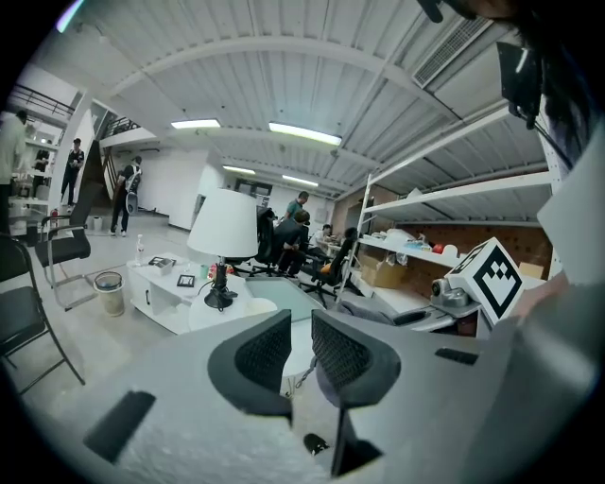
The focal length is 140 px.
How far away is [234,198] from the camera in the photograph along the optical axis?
1.127 feet

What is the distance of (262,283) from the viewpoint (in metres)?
0.68

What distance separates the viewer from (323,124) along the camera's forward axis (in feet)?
6.83

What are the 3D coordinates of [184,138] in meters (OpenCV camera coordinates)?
(-3.197, -2.791, 2.729)

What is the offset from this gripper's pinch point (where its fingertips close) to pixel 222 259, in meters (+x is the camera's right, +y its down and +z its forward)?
(-0.262, 0.006, 0.311)

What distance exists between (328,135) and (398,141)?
124.7 cm

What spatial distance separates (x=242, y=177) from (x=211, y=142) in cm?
197.6

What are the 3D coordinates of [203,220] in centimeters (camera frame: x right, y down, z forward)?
(-24.9, -5.1, 31.8)

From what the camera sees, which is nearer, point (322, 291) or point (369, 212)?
point (369, 212)

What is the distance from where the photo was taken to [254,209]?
0.41 metres

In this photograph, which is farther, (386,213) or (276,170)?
(276,170)

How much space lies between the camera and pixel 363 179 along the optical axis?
386.1 centimetres

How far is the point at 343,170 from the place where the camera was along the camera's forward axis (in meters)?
3.71

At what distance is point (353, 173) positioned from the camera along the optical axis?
146.88 inches

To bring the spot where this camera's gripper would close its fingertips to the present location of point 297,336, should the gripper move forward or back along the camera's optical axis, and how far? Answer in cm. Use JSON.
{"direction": "forward", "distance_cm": 26.5}

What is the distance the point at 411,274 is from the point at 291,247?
1644mm

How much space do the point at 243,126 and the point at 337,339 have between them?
3.70m

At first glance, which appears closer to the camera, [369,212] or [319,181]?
[369,212]

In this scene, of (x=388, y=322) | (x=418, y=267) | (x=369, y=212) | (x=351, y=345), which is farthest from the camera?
(x=369, y=212)

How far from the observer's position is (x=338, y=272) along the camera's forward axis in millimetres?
1870

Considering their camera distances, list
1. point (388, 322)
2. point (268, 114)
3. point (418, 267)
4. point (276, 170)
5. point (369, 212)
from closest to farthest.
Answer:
point (388, 322) → point (418, 267) → point (369, 212) → point (268, 114) → point (276, 170)

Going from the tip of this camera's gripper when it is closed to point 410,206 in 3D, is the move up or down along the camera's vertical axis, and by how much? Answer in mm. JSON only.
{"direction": "up", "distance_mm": 351}

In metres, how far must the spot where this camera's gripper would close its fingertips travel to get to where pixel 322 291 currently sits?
2.21

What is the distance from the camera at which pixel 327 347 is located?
0.285 ft

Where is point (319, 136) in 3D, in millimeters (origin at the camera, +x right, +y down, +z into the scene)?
(275, -1631, 1940)

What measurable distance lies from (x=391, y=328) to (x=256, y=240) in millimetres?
411

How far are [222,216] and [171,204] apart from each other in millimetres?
5255
